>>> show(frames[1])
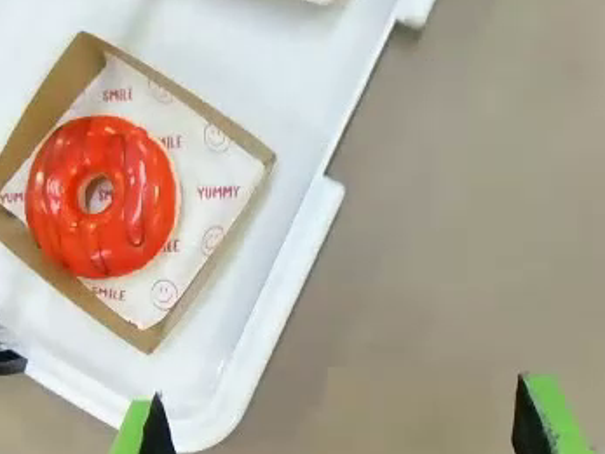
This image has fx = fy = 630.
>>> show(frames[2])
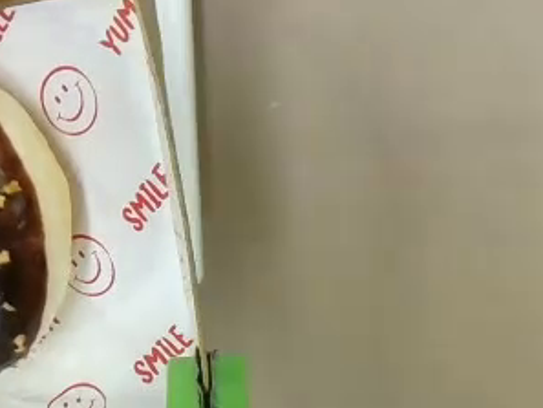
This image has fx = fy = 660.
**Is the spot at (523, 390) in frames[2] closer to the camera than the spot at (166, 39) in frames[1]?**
Yes.

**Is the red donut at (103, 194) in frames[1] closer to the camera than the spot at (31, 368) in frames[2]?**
No.

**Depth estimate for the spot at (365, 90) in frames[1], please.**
Around 0.357 meters.

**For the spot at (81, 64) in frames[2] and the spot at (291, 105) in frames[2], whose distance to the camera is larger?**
The spot at (291, 105) in frames[2].

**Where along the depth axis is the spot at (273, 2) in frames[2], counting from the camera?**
Around 0.257 meters.

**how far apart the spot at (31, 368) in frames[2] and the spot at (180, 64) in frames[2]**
Around 0.123 meters.

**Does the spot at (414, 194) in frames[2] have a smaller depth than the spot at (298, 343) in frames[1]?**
Yes.

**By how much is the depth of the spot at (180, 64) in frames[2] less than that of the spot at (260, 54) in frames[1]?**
0.119 meters.

